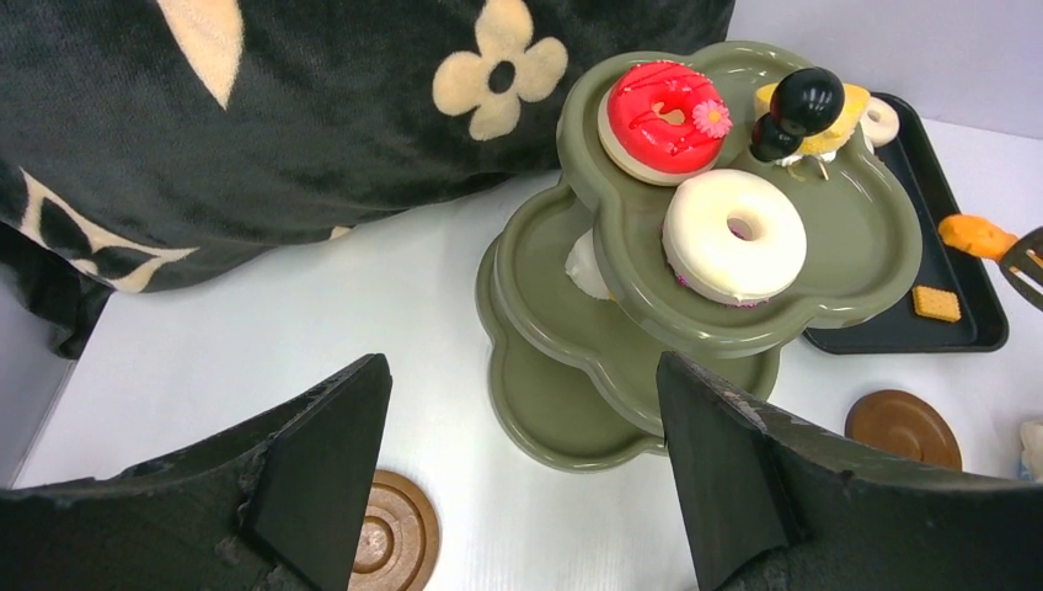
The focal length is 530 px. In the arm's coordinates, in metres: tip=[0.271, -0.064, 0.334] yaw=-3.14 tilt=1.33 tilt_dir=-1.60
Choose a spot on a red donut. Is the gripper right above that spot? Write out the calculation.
Red donut: pixel (664, 150)
Going straight down, the gripper lands at: (475, 487)
Gap right in the picture ≈ 0.077 m
Gap up in the picture ≈ 0.129 m
Picture right, in the arm's axes = (cos(yaw), sin(yaw)) = (cos(-3.14), sin(-3.14)) = (-1.000, -0.002)
Picture up, in the arm's axes = (-sin(yaw), cos(yaw)) = (0.002, -1.000)
Move = gap right · picture right + gap up · picture up = 0.077 · (-1.000, -0.002) + 0.129 · (0.002, -1.000) = (-0.077, -0.129) m
Target = tip + move = (0.271, -0.064) + (-0.077, -0.129) = (0.194, -0.193) m
Distance to move = √((-0.077)² + (-0.129)²) = 0.150 m
Lined up (within 0.02 m)? 0.150 ≥ 0.02, so no
